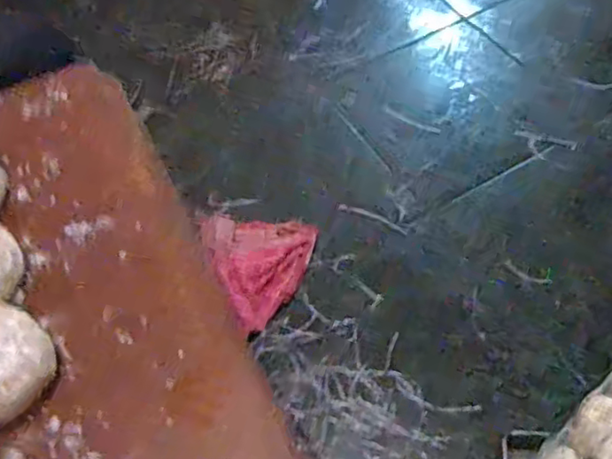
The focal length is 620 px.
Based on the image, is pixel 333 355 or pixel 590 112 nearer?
pixel 333 355

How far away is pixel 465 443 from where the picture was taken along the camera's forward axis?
2.907 feet

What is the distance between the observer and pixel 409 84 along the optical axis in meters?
1.327

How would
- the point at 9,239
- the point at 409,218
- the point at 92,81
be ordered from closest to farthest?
the point at 9,239 → the point at 92,81 → the point at 409,218

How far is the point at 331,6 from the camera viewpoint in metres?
1.461

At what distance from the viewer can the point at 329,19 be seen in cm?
143.0

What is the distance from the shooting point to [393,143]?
1235 mm

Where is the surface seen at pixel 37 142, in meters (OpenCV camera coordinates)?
(-0.255, -0.083, 0.593)

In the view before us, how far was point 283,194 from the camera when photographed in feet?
3.776

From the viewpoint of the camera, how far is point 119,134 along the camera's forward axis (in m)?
0.644

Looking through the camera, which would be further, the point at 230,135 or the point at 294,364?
the point at 230,135

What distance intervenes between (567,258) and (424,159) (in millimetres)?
324

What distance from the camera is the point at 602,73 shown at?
1.294 metres

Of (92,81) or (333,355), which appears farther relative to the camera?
(333,355)

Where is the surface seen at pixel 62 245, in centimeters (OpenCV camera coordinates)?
(-20.5, 1.4, 52.3)

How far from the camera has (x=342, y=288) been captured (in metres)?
1.045

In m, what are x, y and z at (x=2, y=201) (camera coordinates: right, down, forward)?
(-0.262, -0.024, 0.539)

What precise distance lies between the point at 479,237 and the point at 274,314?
0.384 meters

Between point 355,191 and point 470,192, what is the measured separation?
0.214 m

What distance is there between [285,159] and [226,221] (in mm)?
195

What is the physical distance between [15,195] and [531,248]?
0.840 m

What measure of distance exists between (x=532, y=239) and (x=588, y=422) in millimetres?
400

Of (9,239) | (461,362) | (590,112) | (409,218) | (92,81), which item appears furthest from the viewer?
(590,112)
